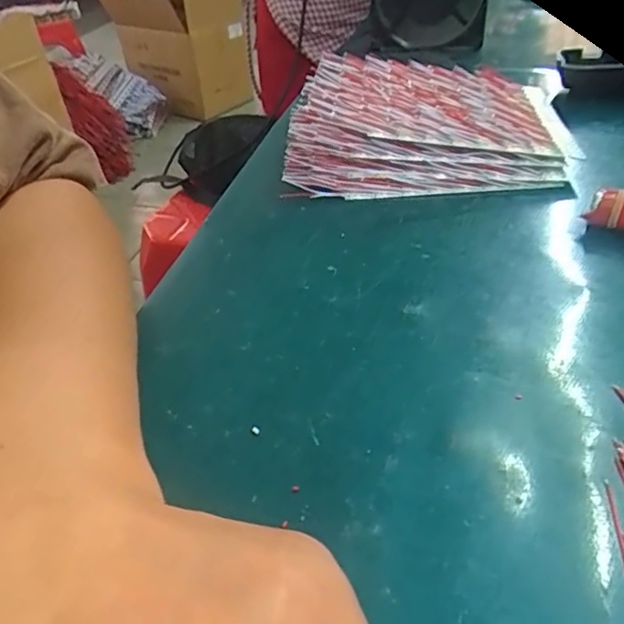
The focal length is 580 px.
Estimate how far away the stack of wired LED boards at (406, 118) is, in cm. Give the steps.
Opposite edges: (288, 127), (565, 142)
Real span ~ 20.5 cm
Span in the image = sqrt((565 - 288)**2 + (142 - 127)**2) = 277 px
Distance from the camera = focal length * real span / span in the image = 580 * 20.5 / 277 = 42.9 cm
